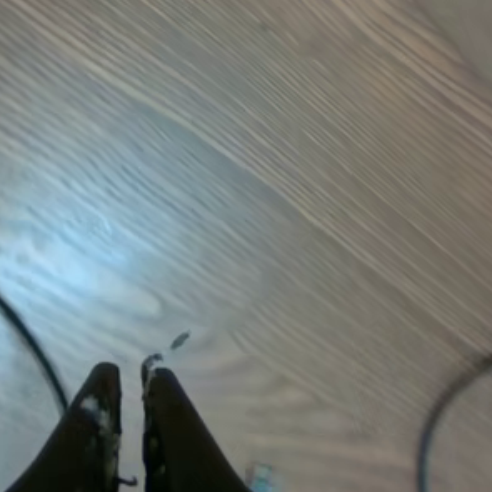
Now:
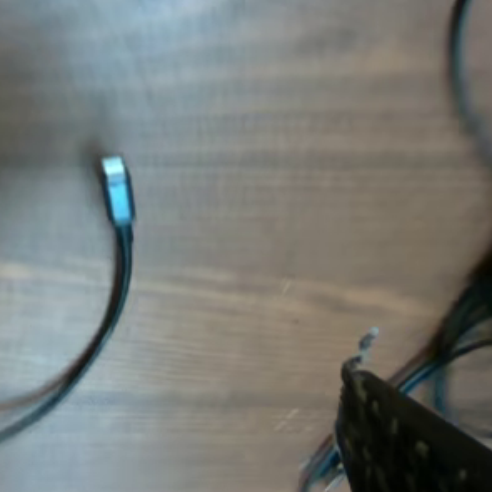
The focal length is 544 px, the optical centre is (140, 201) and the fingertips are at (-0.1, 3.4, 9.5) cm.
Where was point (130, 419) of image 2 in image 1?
out of view
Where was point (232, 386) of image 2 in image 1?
out of view
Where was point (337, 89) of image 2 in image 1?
[356, 466]
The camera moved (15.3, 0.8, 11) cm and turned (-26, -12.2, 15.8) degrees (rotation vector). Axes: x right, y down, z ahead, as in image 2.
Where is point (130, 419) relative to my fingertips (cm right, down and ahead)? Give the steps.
Same point in image 1: out of view, so can't triangulate
Depth by eye: about 28.1 cm
Right of the camera = (x - centre x) * depth / focal length = (130 - 140) * 28.1 / 544 = -0.5 cm
Down from the camera = (y - centre y) * depth / focal length = (419 - 201) * 28.1 / 544 = 11.3 cm
Offset = (right, down, depth) - fingertips = (-0.5, 11.3, 28.1) - (-0.1, 3.4, 9.5) = (-0.4, 7.9, 18.6) cm
Would closing now pinch that exact spot? no
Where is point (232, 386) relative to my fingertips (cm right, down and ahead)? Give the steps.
Same point in image 1: out of view, so can't triangulate
Depth by eye: about 29.0 cm
Right of the camera = (x - centre x) * depth / focal length = (232 - 140) * 29.0 / 544 = 4.9 cm
Down from the camera = (y - centre y) * depth / focal length = (386 - 201) * 29.0 / 544 = 9.9 cm
Offset = (right, down, depth) - fingertips = (4.9, 9.9, 29.0) - (-0.1, 3.4, 9.5) = (5.0, 6.5, 19.5) cm
Would closing now pinch that exact spot? no
